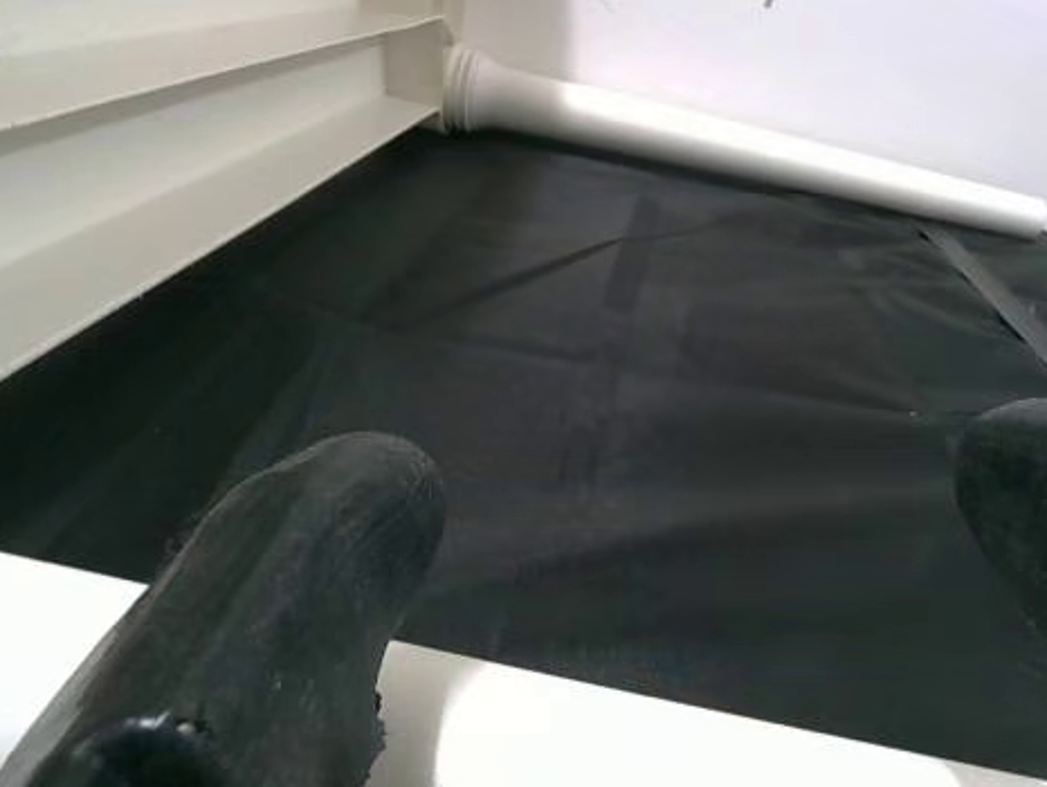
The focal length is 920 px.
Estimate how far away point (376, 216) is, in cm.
36.4
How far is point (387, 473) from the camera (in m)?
0.087
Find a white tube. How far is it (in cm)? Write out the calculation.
Position in the image: (490, 93)
Edges: (448, 85), (1029, 237)
Size in pixels = sqrt((1029 - 448)**2 + (237 - 85)**2) = 601 px
Actual size ~ 35.6 cm
Depth = focal length * actual size / size in pixels = 920 * 35.6 / 601 = 54.5 cm
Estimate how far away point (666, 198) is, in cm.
47.7
